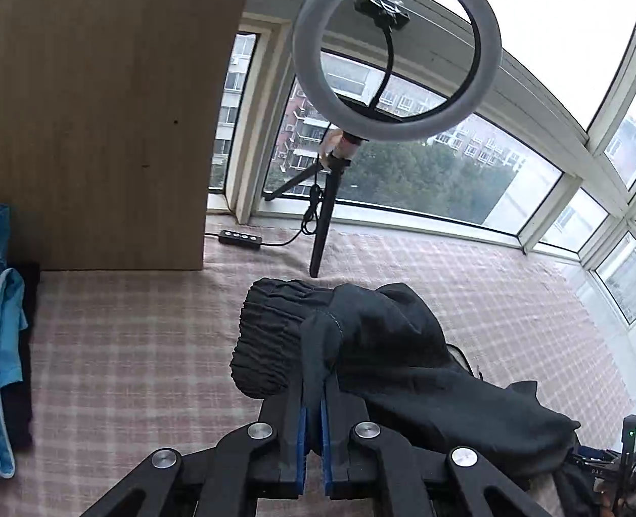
| the spot at pixel (276, 513) distance to camera (cm) | 21.1 |
| distance camera to the spot at pixel (133, 389) (cm) | 25.1 |
| the spot at pixel (86, 234) distance to camera (cm) | 32.8 |
| range to the spot at pixel (301, 67) (cm) | 28.5 |
| distance from the spot at pixel (276, 513) to the spot at pixel (301, 67) (cm) | 44.1 |
| the spot at pixel (157, 148) depth from viewpoint (cm) | 30.8 |
| the spot at pixel (376, 114) distance from lens (cm) | 34.5 |
| the spot at pixel (169, 299) depth estimate (cm) | 34.5 |
